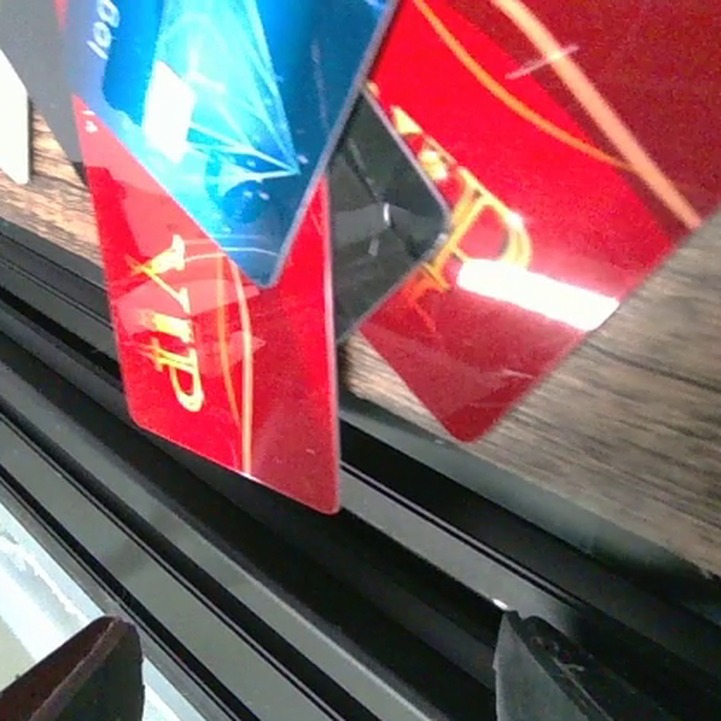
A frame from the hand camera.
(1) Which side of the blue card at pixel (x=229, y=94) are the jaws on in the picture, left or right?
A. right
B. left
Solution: A.
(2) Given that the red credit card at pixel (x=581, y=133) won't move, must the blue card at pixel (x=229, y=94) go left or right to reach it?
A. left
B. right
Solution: B.
